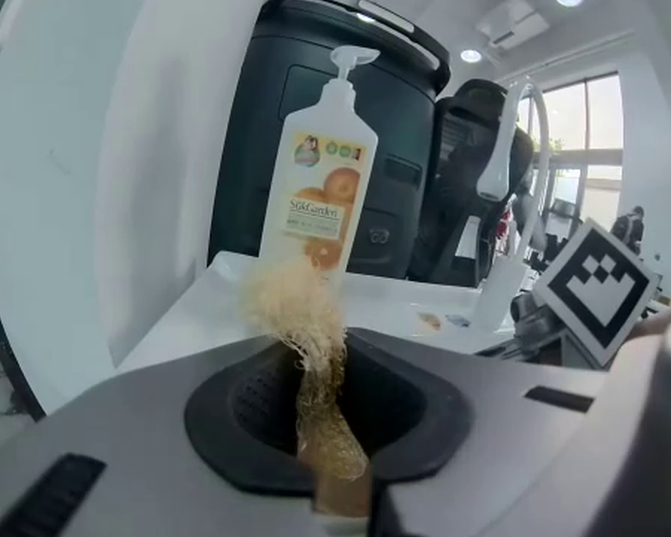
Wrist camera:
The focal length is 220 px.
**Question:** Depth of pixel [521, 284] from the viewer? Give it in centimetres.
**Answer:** 31.6 cm

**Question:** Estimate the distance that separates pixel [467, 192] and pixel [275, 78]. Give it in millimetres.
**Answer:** 700 mm

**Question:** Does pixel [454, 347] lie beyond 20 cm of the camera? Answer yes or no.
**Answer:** yes

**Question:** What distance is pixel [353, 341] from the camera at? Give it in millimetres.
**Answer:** 100 mm

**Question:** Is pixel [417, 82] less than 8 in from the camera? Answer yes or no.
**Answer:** no

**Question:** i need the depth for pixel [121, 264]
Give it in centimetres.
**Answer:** 13.3 cm

